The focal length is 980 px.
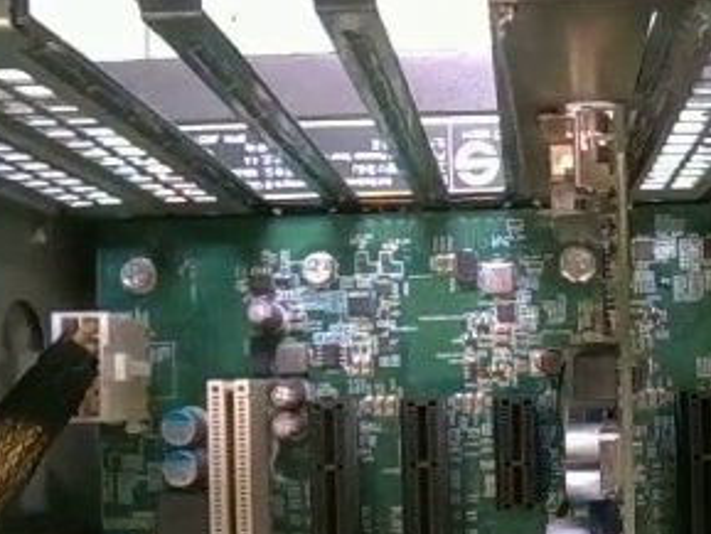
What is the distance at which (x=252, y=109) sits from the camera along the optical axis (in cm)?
15.9

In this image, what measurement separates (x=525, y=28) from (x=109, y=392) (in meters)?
0.122

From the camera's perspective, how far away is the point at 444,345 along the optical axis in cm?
21.7

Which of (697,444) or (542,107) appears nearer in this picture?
(542,107)

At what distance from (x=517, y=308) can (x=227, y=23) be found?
0.108 meters

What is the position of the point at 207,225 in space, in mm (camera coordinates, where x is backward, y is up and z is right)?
(-230, 9, -32)

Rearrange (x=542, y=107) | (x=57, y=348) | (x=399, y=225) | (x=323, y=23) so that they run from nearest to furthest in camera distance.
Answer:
(x=323, y=23) < (x=542, y=107) < (x=57, y=348) < (x=399, y=225)

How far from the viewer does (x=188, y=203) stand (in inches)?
8.58

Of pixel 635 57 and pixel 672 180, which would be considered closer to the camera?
pixel 635 57

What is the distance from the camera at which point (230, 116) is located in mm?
164

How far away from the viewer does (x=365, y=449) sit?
216 mm

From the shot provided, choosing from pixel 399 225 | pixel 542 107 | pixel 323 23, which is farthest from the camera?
pixel 399 225

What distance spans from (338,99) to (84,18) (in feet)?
0.133

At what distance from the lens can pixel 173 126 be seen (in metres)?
0.168

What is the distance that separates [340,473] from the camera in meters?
0.214

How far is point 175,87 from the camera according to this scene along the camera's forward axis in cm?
15.0

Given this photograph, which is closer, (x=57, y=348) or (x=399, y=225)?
(x=57, y=348)

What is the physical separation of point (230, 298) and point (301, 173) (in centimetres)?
4.2

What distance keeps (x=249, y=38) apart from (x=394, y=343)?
101 millimetres

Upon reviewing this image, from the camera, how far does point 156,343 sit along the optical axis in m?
0.228

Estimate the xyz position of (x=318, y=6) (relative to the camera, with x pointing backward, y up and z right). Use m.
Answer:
(-0.123, 0.031, -0.004)

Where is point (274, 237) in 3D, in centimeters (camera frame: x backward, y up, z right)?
(-22.7, 0.6, -1.7)

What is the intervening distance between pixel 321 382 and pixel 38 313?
0.061 m
